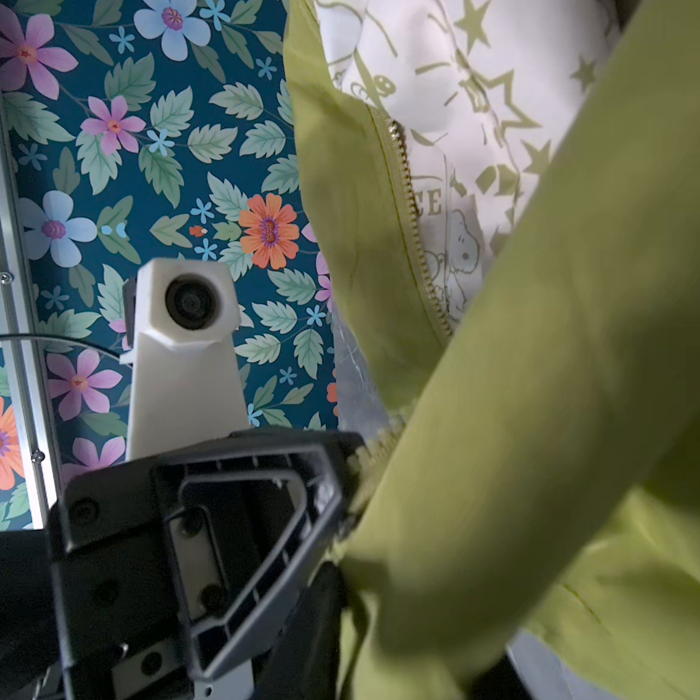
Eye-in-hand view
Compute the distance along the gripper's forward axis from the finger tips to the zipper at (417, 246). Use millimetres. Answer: 142 millimetres.
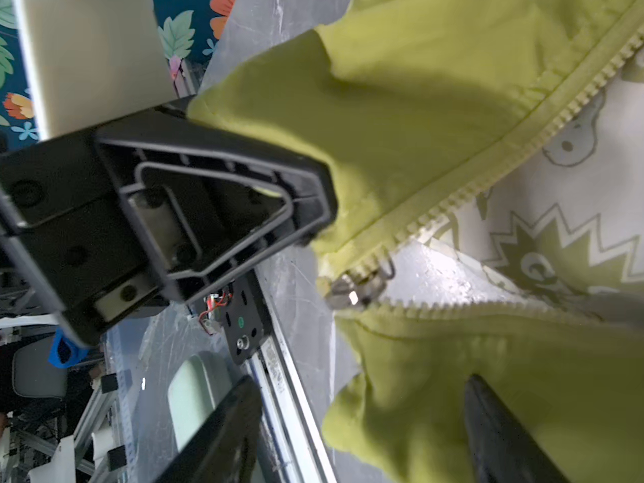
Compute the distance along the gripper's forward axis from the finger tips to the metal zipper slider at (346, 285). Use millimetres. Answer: 15 millimetres.
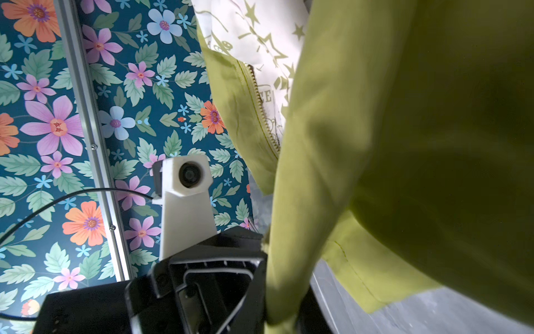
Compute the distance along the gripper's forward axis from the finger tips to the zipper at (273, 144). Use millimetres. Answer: 135 millimetres.
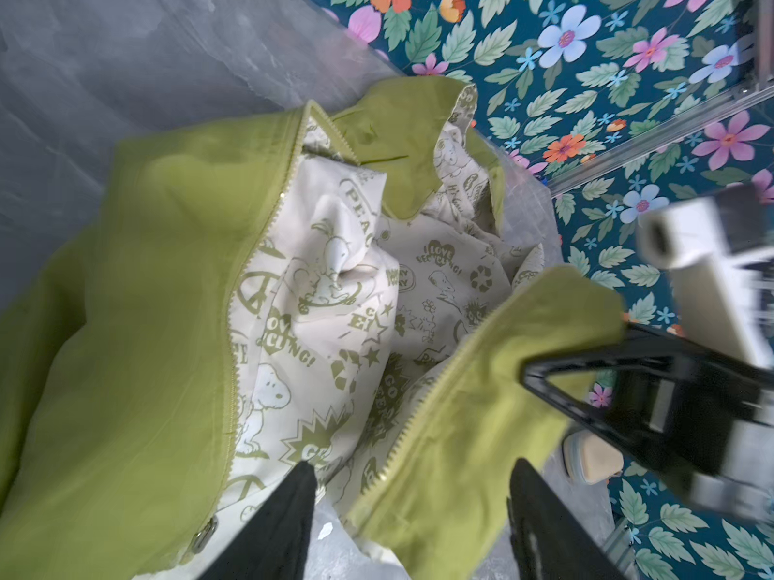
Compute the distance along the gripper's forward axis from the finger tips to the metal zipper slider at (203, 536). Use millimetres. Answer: 54 millimetres.
